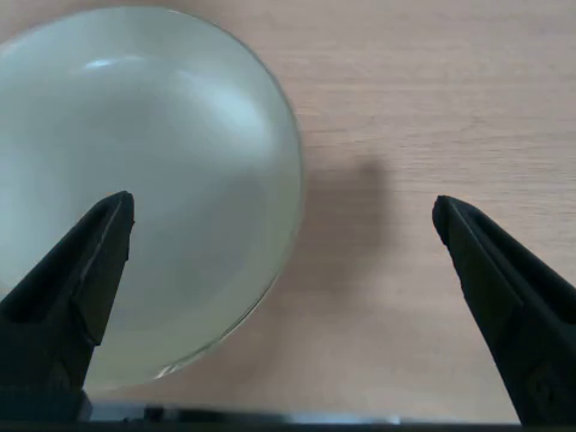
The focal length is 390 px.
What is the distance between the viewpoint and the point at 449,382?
0.444 ft

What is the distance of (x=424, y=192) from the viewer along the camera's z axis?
152 millimetres

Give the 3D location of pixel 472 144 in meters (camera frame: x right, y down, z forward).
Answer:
(0.071, -0.028, 0.158)

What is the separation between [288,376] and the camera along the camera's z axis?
0.135 metres

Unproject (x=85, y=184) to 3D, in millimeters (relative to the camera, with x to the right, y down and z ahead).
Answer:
(-80, -13, 150)

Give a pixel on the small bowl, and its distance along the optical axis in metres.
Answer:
(103,179), 0.150 metres

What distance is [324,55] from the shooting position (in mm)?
166

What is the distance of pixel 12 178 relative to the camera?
0.148 m

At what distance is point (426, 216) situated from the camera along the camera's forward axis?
0.491 ft

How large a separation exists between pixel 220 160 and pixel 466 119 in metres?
0.098

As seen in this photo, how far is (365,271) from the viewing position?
144 millimetres

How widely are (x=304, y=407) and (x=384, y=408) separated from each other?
1.03 inches

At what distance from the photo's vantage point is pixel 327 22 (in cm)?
17.0

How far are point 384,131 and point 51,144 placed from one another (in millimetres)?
132

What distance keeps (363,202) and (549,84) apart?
3.62 inches
